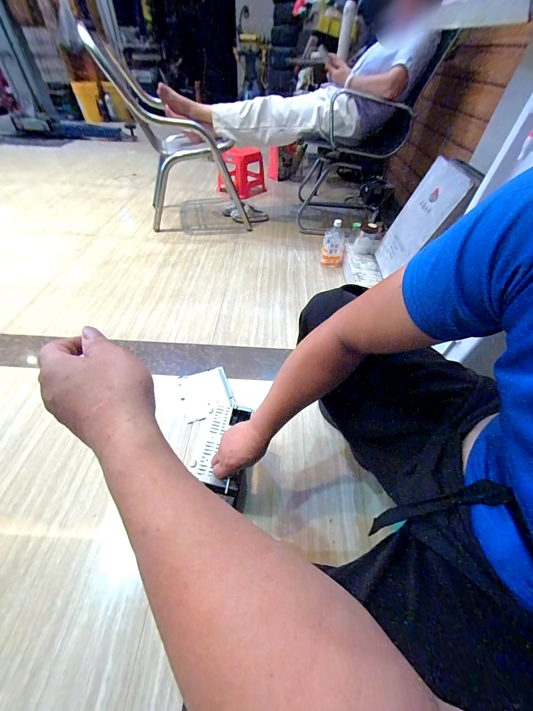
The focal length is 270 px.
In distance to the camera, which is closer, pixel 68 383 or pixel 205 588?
pixel 205 588

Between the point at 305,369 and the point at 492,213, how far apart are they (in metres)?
0.284

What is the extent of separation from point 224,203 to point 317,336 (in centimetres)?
189.1

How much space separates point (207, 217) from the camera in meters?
1.845

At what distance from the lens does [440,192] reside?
100.4 cm

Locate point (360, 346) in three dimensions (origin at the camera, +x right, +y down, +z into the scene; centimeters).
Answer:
(13.1, -1.3, 38.0)

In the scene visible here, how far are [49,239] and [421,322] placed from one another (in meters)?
2.025

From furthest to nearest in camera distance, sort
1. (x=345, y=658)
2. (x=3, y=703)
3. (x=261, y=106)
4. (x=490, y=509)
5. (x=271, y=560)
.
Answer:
1. (x=261, y=106)
2. (x=3, y=703)
3. (x=490, y=509)
4. (x=271, y=560)
5. (x=345, y=658)

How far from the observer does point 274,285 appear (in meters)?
1.320

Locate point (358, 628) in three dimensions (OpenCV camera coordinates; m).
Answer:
(0.047, 0.140, 0.140)

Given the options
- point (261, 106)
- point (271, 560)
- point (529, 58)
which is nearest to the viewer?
point (271, 560)

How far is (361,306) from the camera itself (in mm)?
353

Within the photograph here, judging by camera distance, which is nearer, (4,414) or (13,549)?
(13,549)

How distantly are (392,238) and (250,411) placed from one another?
3.494 feet

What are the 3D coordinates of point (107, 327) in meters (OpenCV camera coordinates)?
(-0.632, -0.110, 1.089)

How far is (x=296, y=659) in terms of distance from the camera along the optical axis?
0.118 m

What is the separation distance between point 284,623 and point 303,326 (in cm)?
43.1

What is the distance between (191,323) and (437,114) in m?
1.668

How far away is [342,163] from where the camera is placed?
1.542m

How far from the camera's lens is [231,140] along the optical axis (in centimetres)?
142.7

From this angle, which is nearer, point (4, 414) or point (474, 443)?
point (474, 443)

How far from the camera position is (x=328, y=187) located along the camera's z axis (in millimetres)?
2308

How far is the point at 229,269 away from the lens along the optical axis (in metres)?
1.409
